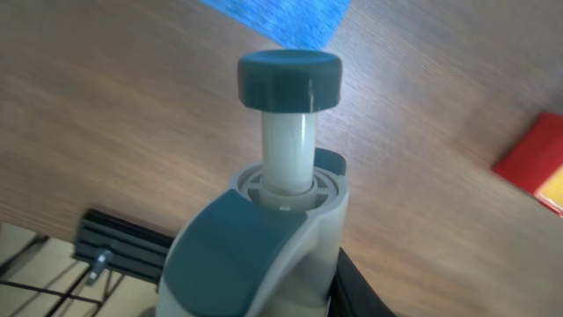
Estimate the camera's range to the spot at (79, 180). In mm, please.
Answer: 303 millimeters.
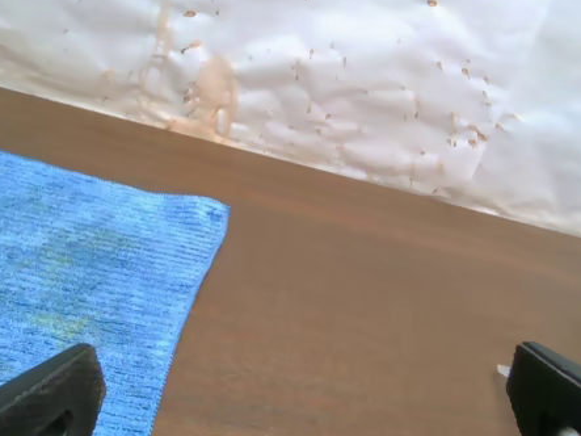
Estimate the camera's range to the spot at (205, 254). In mm, please.
Answer: 383 millimeters.
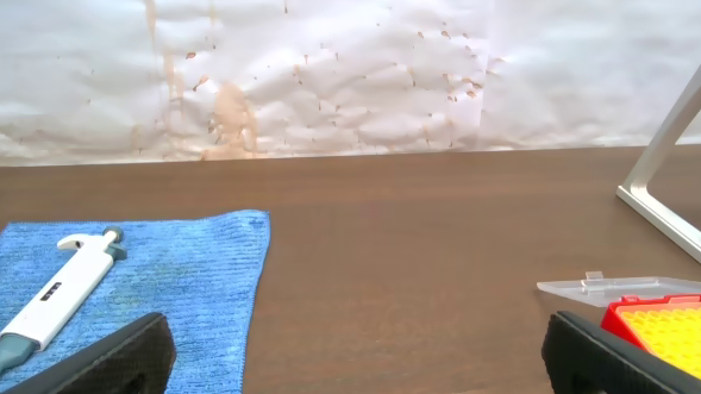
Estimate the camera's range to the spot at (520, 326). In mm, please.
Answer: 317 millimeters.
